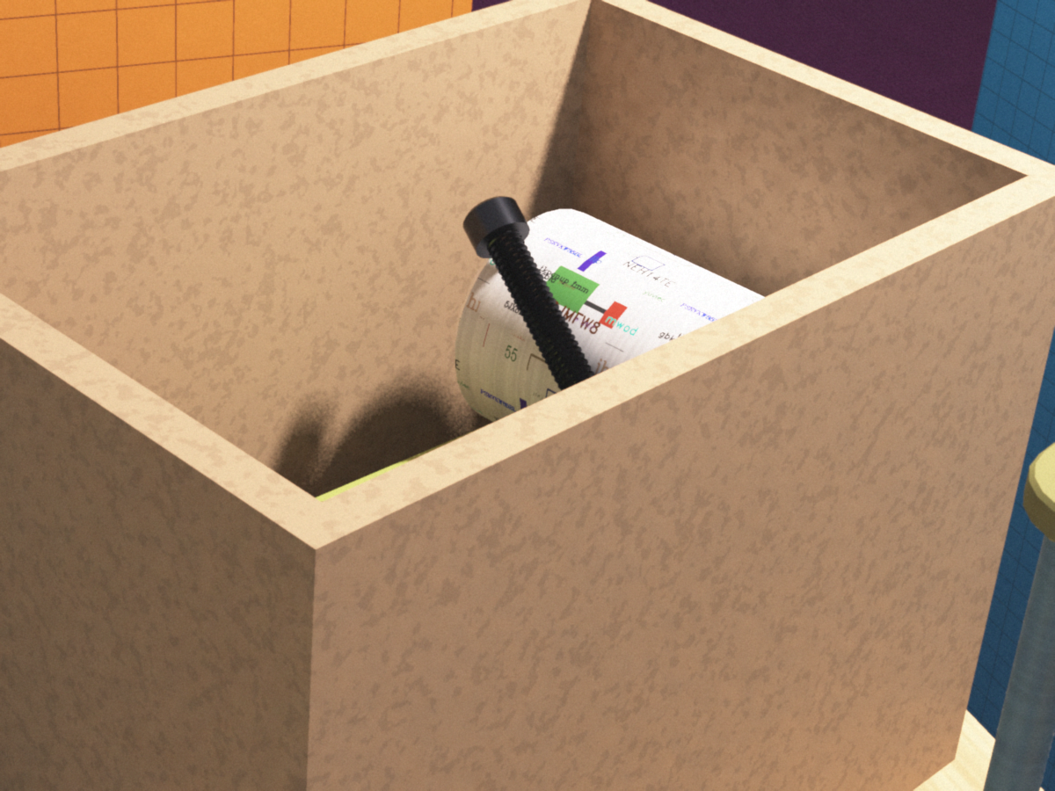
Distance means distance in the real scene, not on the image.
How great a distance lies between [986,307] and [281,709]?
0.257 m

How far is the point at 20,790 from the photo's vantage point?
58.9 cm

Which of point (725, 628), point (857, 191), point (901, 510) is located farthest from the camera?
point (857, 191)

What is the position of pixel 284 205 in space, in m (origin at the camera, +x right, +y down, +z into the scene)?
(-0.075, -0.059, 0.680)

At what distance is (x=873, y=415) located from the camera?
61.0 centimetres

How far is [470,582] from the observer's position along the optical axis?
50.0 centimetres

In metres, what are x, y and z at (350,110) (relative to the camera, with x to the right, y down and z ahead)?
(-0.055, -0.088, 0.684)

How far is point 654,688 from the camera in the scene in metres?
0.583

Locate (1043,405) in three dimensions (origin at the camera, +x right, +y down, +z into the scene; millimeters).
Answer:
(272, 5, 1165)

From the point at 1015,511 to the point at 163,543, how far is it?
787 millimetres

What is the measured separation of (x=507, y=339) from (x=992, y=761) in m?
0.260

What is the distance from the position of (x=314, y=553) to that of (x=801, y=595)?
0.209 meters

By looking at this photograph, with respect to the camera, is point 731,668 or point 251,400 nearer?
point 731,668

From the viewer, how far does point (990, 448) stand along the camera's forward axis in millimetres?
676

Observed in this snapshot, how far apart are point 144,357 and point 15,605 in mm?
125

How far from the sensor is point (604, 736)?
0.574 metres

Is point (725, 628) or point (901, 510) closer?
point (725, 628)

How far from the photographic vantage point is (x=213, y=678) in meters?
0.500

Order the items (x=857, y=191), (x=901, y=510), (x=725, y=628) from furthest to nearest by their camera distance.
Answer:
(x=857, y=191)
(x=901, y=510)
(x=725, y=628)

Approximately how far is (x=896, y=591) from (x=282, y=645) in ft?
0.834

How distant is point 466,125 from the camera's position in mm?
727

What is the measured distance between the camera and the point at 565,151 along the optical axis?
0.771 m

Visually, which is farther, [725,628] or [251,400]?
[251,400]
